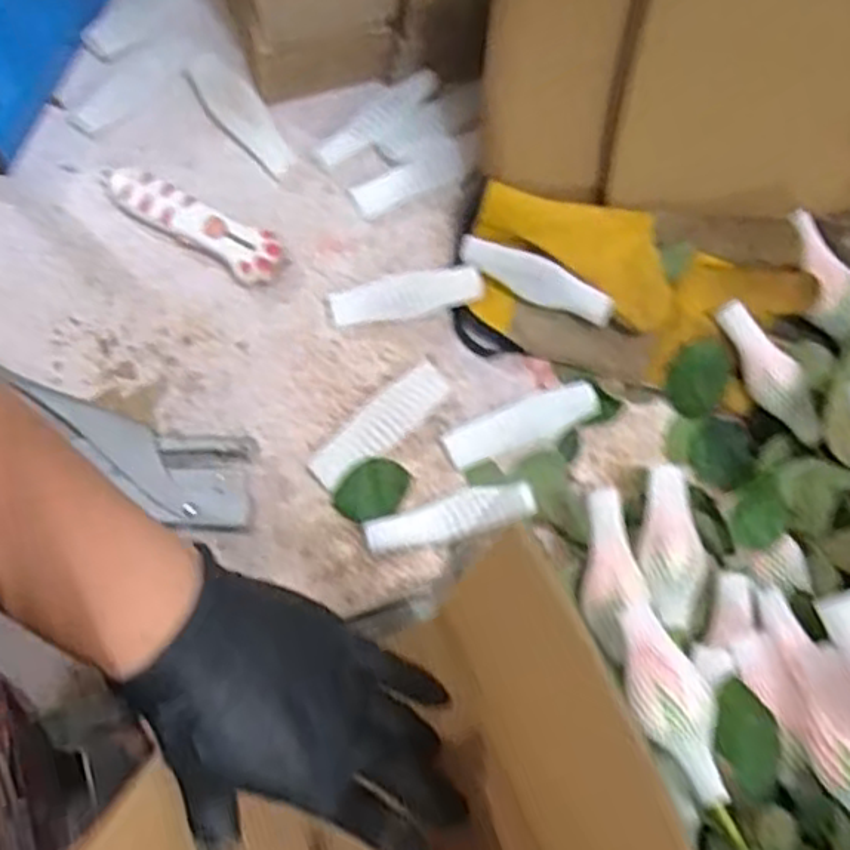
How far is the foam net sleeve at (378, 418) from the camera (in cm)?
50.7
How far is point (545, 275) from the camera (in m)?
0.509
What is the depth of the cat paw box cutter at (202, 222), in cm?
52.9
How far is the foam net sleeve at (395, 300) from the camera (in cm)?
53.1
